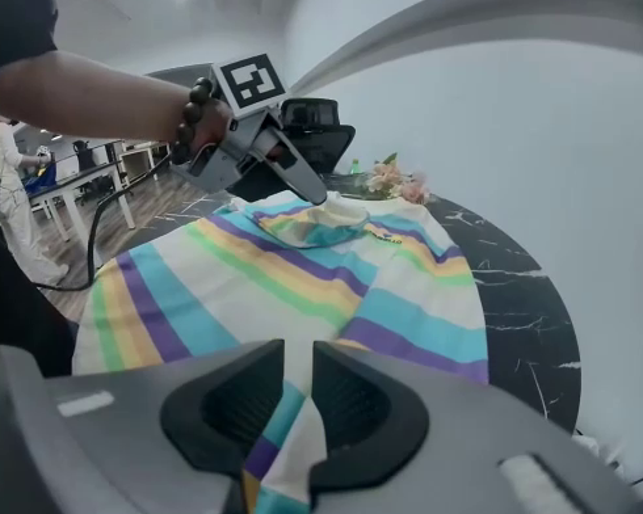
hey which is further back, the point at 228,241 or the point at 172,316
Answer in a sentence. The point at 228,241 is the farther one.
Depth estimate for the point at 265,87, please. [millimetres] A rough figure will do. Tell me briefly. Approximately 153 millimeters.
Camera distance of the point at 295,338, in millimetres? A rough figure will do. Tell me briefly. 165 millimeters.
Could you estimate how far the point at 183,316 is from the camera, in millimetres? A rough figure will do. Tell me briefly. Looks like 167 millimeters.
